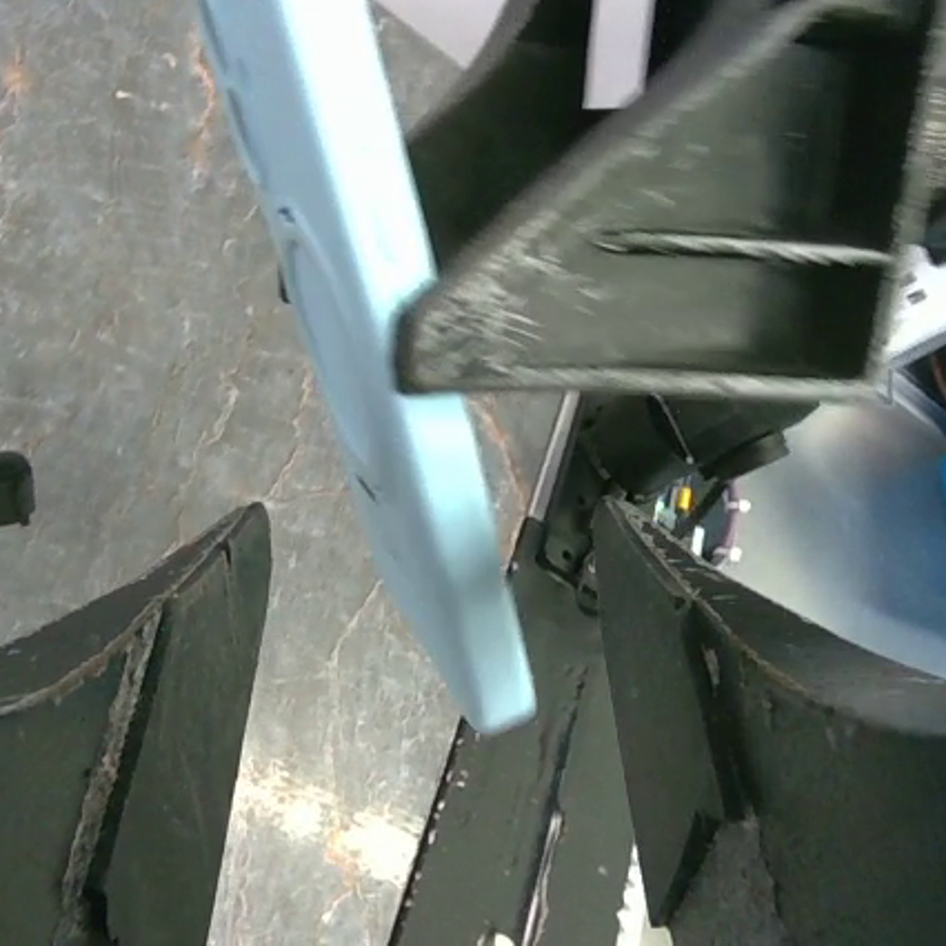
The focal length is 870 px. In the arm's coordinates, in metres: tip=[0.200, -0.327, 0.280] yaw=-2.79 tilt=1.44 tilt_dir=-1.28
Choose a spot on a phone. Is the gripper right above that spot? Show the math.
Phone: at (283, 7)
Spot straight below the gripper: (431, 524)
Offset right in the picture ≈ -0.047 m
Offset up in the picture ≈ 0.045 m
Picture right, in the arm's axes = (cos(yaw), sin(yaw)) = (cos(-2.79), sin(-2.79)) = (-0.939, -0.344)
Picture up, in the arm's axes = (-sin(yaw), cos(yaw)) = (0.344, -0.939)
Move = offset right * picture right + offset up * picture up = -0.047 * (-0.939, -0.344) + 0.045 * (0.344, -0.939) = (0.060, -0.026) m
Target = tip + move = (0.200, -0.327) + (0.060, -0.026) = (0.260, -0.353) m
Length of the move = sqrt(0.060^2 + (-0.026)^2) = 0.065 m
Lined up (within 0.02 m)? 0.065 >= 0.02, so no
